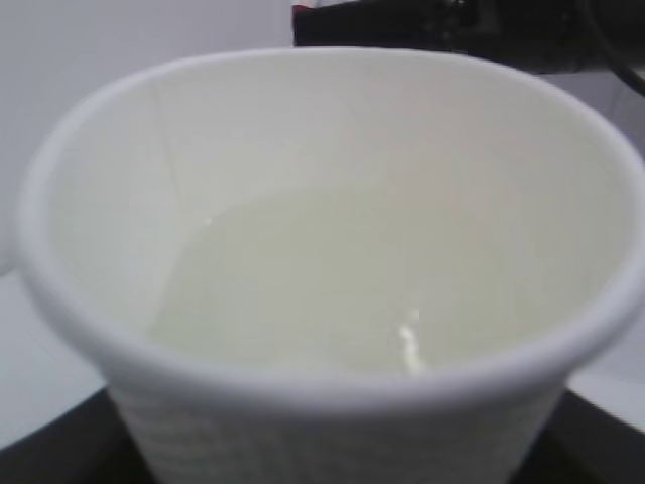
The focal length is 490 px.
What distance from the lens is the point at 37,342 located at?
1.210 feet

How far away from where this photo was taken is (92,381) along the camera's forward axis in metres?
0.334

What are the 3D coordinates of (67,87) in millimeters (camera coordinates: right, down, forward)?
(-272, -148, 533)

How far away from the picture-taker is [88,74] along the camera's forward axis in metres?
0.548

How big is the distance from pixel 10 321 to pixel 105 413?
382mm

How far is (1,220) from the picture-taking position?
0.492 metres

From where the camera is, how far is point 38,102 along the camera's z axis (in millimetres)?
514

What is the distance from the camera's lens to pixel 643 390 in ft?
1.014

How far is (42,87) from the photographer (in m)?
0.512

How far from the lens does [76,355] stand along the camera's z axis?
14.03 inches

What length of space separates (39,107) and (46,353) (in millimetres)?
282

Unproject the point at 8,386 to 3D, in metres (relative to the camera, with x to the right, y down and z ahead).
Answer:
(-0.208, 0.107, 0.332)

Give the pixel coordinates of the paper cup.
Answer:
(334, 404)
